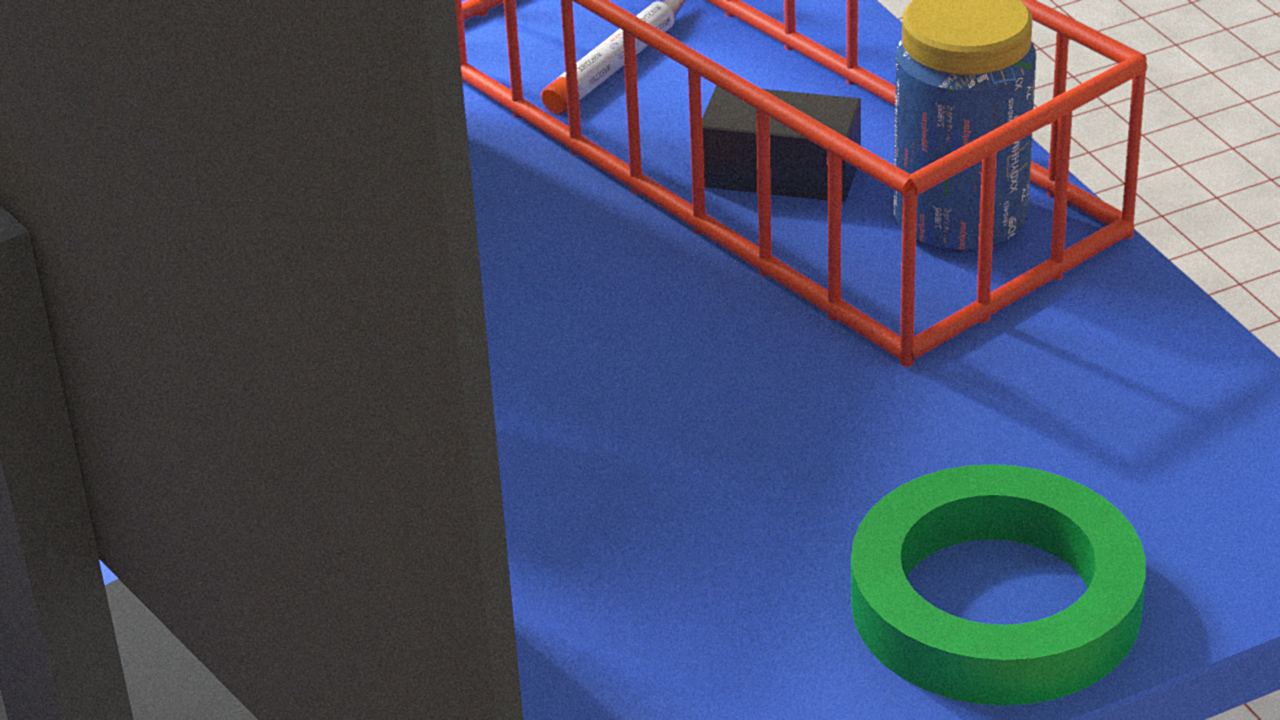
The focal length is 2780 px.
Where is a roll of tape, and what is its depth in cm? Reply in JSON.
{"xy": [997, 649], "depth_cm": 104.7}
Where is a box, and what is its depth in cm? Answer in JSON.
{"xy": [787, 147], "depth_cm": 131.7}
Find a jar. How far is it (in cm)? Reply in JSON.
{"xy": [959, 104], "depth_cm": 123.7}
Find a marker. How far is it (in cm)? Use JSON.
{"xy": [607, 57], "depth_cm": 141.7}
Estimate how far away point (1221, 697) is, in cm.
108.2
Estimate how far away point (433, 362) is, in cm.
65.3
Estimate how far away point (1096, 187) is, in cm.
251.2
